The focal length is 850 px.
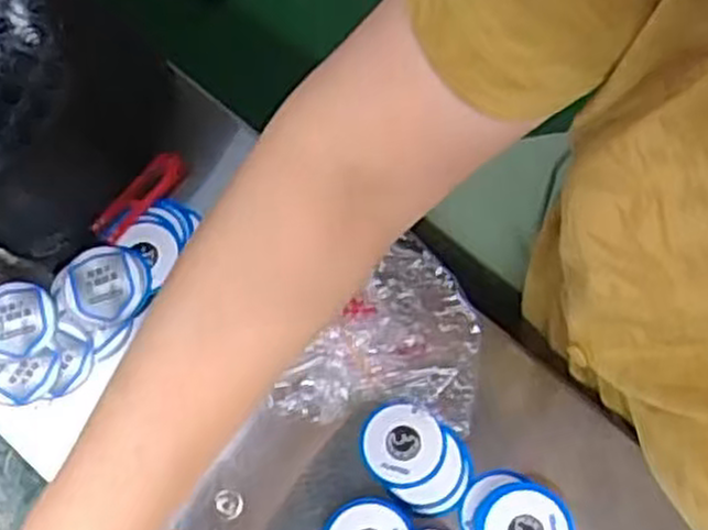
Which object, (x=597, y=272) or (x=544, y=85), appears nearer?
(x=544, y=85)

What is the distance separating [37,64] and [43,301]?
0.476ft

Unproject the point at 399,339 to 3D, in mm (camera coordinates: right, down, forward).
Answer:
(26, 44, 497)

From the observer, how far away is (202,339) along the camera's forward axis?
0.361 m

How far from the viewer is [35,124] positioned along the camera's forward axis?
469mm

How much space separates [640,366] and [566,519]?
0.111 m

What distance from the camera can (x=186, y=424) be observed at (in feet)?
1.174

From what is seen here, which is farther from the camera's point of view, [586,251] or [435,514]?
[435,514]

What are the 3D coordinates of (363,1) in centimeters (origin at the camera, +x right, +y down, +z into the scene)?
(2.1, -56.5, 181.8)

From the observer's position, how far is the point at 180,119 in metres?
0.568

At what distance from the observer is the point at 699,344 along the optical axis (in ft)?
1.168

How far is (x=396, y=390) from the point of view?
49.0 centimetres

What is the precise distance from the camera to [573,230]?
1.242ft

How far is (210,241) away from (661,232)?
0.611ft

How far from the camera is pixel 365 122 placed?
0.344 m

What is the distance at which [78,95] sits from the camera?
0.498 metres

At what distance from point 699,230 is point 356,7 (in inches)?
63.00

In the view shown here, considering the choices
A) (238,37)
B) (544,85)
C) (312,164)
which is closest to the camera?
(544,85)

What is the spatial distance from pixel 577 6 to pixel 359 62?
102 millimetres

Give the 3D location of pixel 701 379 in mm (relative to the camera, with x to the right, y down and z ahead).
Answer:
(147, 49, 352)

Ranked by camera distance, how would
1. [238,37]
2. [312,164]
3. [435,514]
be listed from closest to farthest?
[312,164], [435,514], [238,37]

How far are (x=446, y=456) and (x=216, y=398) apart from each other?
0.554 feet

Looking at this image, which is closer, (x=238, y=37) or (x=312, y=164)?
(x=312, y=164)
